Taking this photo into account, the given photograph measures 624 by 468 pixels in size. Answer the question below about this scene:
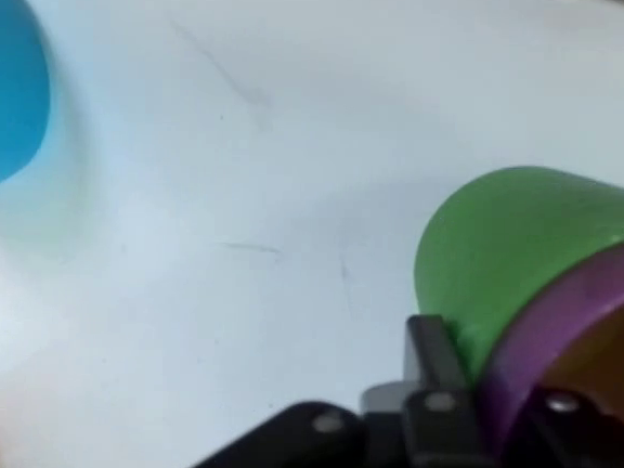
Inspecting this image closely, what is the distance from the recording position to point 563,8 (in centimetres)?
22.0

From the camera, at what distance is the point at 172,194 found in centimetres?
32.5

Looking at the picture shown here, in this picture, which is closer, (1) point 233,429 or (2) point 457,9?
(2) point 457,9

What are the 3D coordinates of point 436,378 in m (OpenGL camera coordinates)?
(0.021, -0.025, -0.136)

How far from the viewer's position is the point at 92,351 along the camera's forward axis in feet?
1.29

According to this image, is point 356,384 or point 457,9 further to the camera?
point 356,384

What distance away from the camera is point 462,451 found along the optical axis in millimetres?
105

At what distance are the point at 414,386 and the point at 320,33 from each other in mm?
156

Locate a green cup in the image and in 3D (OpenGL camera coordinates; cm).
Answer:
(529, 261), at (4.0, -0.5, -14.8)

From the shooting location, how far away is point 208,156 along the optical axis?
30.7 cm

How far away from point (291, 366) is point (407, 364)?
169 millimetres

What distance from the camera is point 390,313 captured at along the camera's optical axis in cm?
28.4

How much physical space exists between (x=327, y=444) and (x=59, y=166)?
0.28 m

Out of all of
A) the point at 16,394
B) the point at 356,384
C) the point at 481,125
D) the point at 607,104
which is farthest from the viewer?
the point at 16,394

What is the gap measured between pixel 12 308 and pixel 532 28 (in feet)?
1.01

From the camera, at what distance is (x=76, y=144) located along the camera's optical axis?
34.7 centimetres

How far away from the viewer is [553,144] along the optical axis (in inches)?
9.18

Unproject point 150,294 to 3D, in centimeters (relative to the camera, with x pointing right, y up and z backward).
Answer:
(-7.3, -2.7, -35.4)
